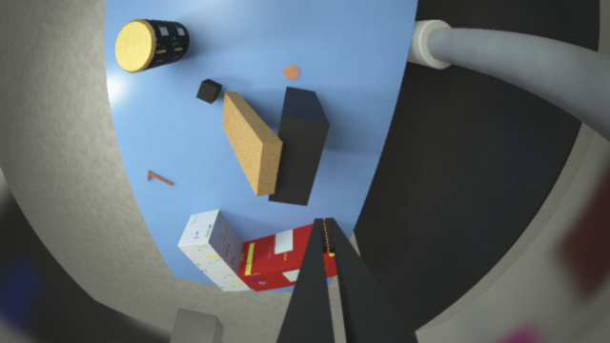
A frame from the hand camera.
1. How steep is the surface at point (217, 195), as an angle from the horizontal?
0 deg
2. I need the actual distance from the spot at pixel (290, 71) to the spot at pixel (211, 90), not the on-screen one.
12.9 centimeters
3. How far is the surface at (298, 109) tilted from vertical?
0 deg
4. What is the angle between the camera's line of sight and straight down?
33 deg
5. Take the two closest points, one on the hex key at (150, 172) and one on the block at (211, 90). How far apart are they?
21.9 centimeters
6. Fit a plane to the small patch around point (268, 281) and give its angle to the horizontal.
0 deg
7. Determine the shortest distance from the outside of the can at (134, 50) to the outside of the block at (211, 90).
6.1 centimeters
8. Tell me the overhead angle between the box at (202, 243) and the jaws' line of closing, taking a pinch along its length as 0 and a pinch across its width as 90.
76 deg
